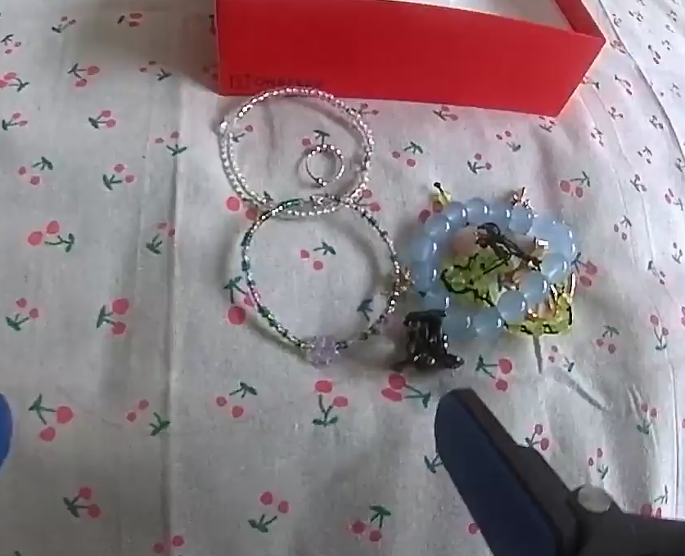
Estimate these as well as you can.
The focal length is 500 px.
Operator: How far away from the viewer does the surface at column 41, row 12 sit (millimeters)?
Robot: Around 199 mm.
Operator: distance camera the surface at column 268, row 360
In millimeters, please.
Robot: About 165 mm from the camera.
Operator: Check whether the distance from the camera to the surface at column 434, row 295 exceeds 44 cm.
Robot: No
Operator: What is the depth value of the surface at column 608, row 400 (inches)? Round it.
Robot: Around 7 in.
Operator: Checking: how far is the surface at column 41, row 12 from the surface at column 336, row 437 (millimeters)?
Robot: The distance is about 244 mm.
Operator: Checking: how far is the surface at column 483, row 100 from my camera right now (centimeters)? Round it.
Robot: Around 23 cm.
